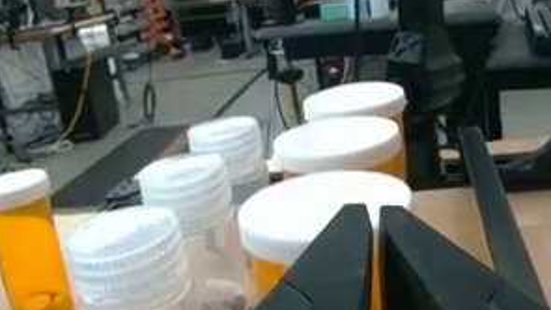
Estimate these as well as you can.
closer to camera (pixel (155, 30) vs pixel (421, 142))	pixel (421, 142)
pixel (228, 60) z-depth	5349mm
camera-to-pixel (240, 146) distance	264mm
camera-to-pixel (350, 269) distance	78mm
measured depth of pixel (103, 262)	168mm
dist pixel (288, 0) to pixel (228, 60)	4215mm
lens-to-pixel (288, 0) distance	1189mm
